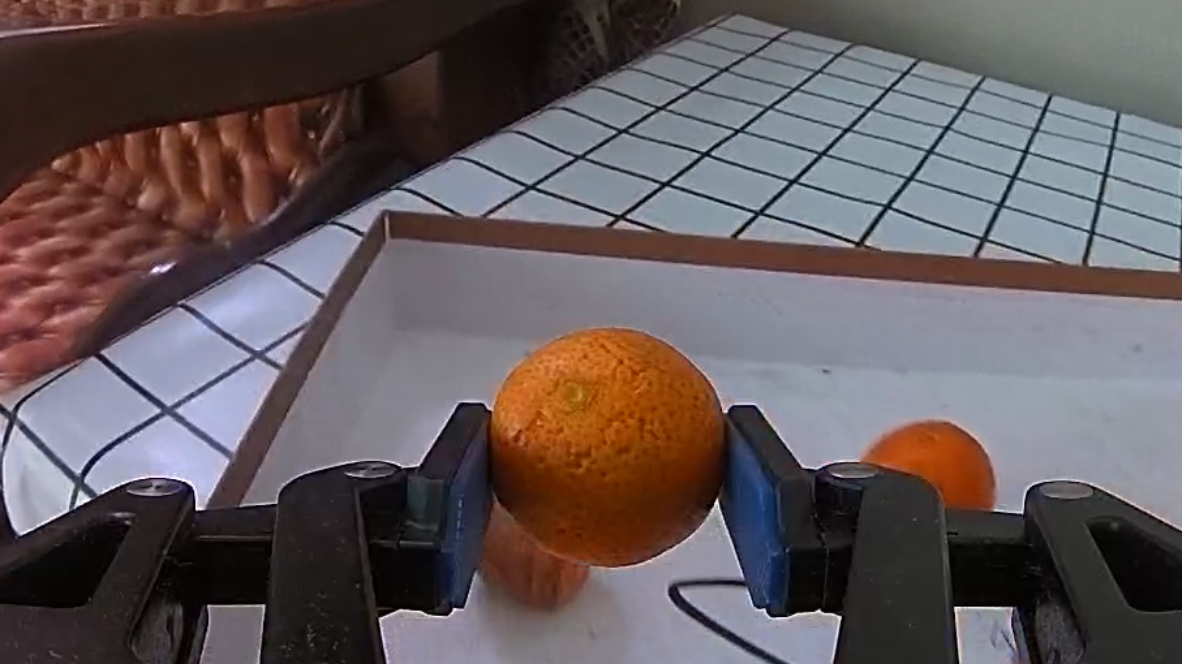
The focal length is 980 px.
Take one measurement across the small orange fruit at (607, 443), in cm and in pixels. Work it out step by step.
Physical span ~ 3.5 cm
Edge pixels: (607, 328), (607, 565)
Apparent span = 565 - 328 = 237 px
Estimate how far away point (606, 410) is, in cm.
13.4
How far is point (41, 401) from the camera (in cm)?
28.4
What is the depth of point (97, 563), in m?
0.081
